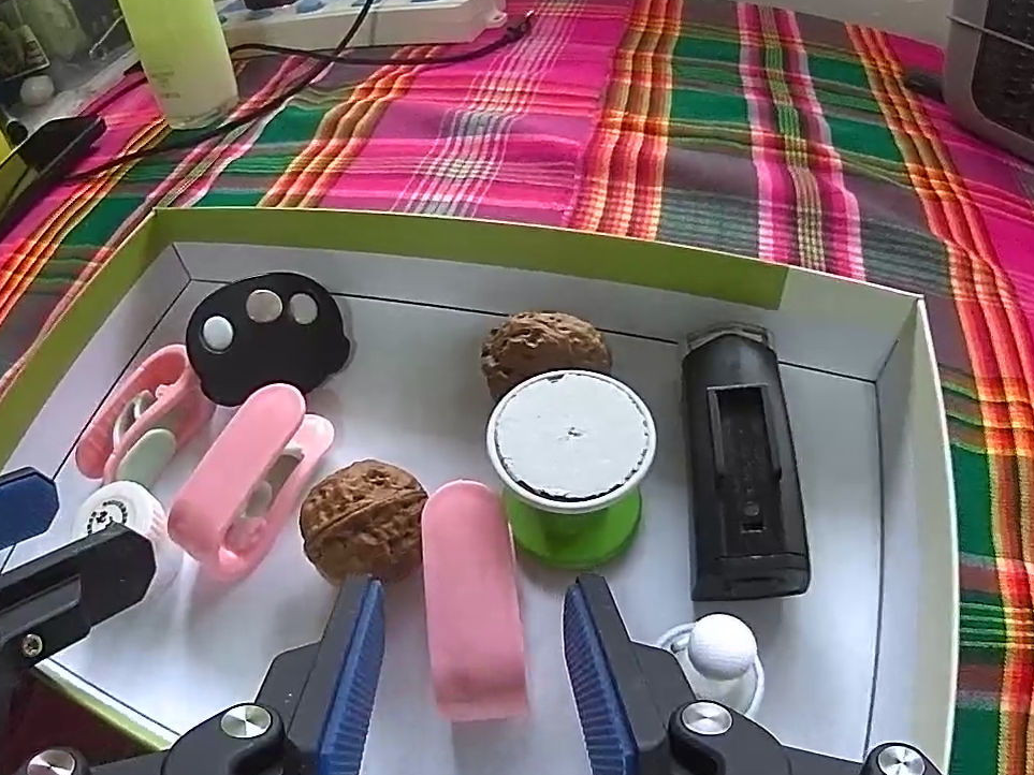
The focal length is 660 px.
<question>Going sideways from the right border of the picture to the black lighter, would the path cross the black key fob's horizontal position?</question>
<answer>no</answer>
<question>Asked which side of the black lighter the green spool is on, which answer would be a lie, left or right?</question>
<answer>right</answer>
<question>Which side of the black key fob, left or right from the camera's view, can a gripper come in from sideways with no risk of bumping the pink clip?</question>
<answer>left</answer>
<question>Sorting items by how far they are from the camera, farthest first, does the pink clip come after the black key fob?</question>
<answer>yes</answer>
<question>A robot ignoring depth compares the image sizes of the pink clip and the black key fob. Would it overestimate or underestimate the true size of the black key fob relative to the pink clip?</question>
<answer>underestimate</answer>
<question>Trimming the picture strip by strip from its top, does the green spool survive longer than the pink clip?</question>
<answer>no</answer>
